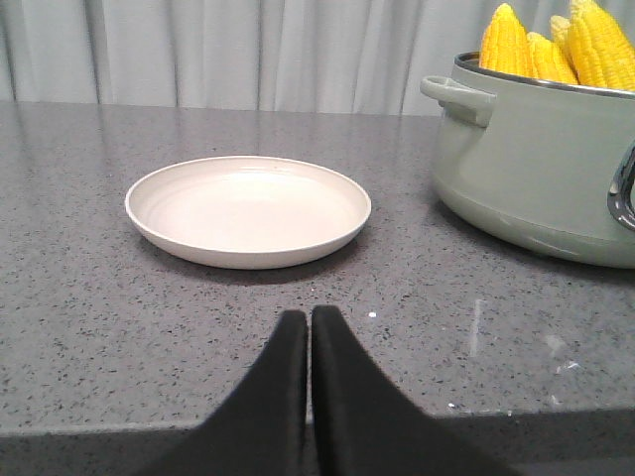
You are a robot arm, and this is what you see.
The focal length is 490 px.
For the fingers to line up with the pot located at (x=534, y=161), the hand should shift 16.5 cm right.
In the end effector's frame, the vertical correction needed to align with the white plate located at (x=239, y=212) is 8.0 cm down.
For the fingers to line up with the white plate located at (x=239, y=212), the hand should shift 5.3 cm left.
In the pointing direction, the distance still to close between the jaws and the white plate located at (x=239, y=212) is 29.5 cm.
